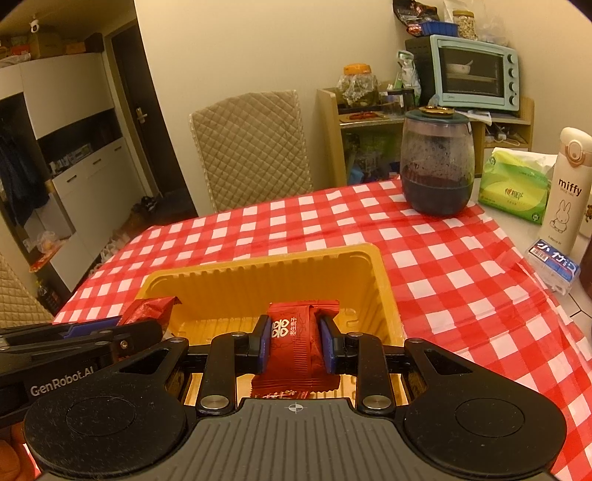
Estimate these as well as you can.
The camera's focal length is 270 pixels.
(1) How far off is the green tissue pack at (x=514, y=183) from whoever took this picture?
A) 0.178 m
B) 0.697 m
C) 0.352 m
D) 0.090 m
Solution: C
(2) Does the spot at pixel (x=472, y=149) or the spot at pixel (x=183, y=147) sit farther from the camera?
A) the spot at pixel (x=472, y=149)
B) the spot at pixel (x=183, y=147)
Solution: B
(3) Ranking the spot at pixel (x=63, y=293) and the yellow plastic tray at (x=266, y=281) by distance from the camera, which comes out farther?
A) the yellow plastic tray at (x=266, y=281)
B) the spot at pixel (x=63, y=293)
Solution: B
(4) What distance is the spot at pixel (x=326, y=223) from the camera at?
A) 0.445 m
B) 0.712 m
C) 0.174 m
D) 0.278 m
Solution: A
